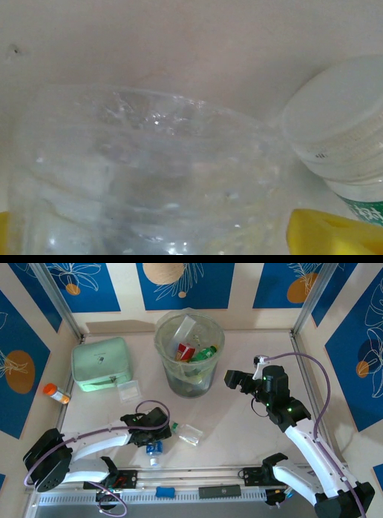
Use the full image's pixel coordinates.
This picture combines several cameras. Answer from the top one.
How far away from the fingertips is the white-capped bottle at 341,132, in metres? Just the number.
0.064
